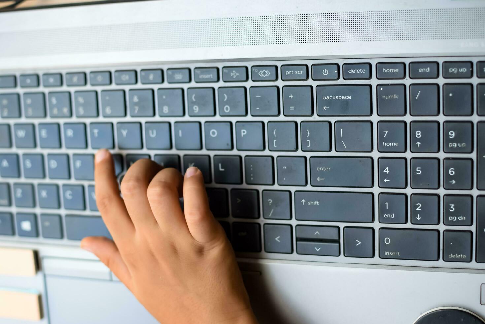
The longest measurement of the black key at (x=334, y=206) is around 4.4 centimetres.
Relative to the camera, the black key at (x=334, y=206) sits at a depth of 26.0 centimetres.
